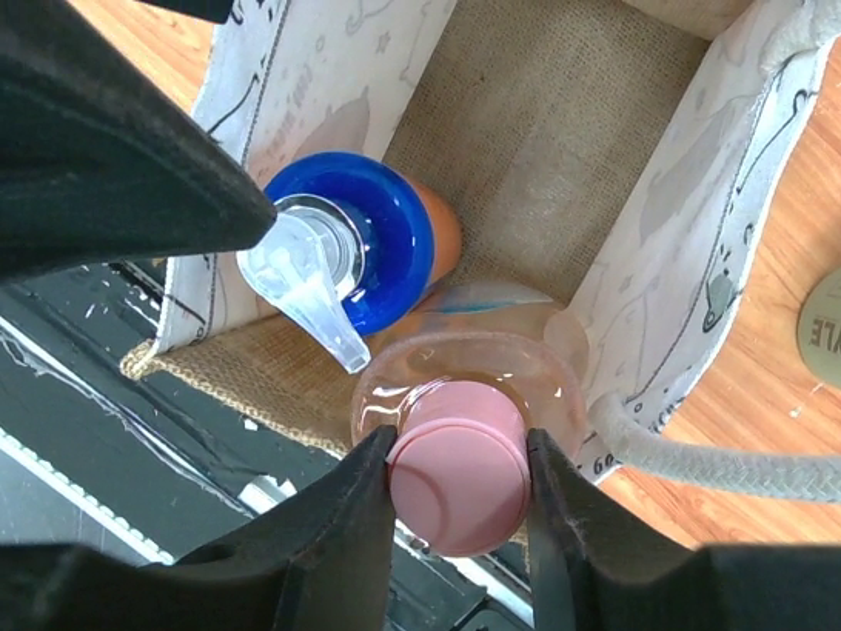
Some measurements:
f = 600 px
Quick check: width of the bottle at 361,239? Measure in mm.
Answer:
The estimated width of the bottle at 361,239 is 55 mm.
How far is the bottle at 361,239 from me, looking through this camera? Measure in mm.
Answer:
The distance between the lens and the bottle at 361,239 is 157 mm.
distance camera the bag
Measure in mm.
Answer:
The estimated depth of the bag from the camera is 290 mm.
